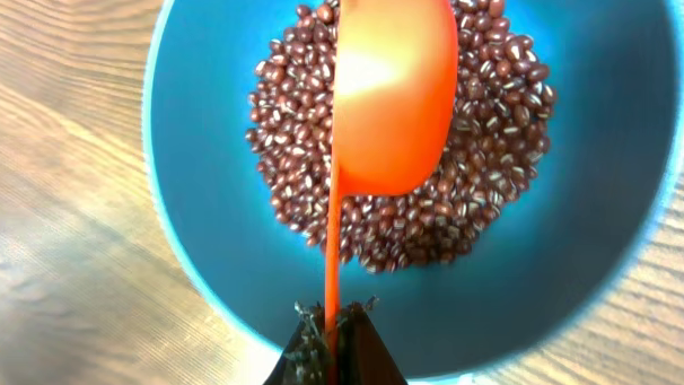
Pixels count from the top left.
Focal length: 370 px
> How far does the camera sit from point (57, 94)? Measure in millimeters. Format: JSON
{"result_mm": 315}
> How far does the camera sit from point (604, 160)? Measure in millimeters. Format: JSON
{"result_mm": 110}
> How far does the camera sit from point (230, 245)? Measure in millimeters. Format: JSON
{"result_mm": 153}
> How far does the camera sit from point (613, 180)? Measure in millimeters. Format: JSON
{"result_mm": 103}
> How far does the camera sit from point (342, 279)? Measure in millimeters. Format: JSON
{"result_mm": 164}
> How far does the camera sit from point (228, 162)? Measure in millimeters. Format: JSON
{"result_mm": 167}
